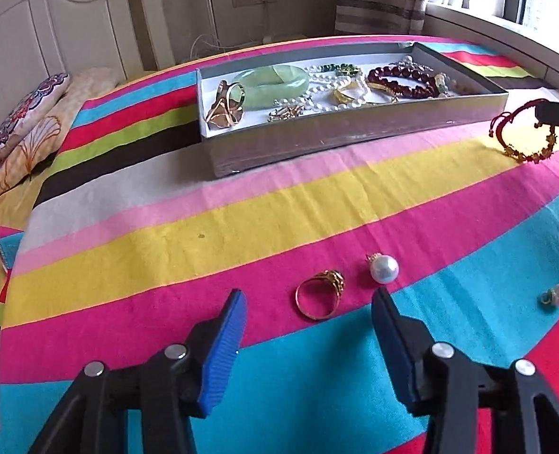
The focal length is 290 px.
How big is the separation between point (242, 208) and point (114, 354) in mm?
112

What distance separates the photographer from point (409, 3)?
21.49 inches

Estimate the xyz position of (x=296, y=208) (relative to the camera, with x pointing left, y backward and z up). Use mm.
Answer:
(-10, -170, 11)

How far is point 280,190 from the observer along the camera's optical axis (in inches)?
7.17

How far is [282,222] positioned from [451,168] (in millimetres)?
128

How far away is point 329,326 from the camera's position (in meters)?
0.123

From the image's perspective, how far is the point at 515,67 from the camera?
359 mm

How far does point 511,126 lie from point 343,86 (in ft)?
0.596

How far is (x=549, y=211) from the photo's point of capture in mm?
144

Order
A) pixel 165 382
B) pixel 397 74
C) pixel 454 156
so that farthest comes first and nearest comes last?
pixel 397 74 > pixel 454 156 > pixel 165 382

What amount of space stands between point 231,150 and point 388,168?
4.13 inches

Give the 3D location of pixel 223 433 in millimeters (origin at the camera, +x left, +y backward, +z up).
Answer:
(25, -97, -84)

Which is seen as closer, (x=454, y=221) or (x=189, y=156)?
(x=454, y=221)

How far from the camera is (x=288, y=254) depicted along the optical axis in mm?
151

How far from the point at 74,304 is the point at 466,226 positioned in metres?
0.243

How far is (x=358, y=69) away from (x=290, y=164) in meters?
0.183

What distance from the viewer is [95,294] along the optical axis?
0.480ft

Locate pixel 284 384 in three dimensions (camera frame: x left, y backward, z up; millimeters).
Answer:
(-1, -109, -65)

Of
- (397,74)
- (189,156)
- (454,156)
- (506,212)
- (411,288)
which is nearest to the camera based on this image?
(411,288)

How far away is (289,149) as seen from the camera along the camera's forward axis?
0.634 ft

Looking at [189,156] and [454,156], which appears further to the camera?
[189,156]

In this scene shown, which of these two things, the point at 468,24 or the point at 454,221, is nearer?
the point at 454,221

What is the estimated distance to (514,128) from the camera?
214 mm
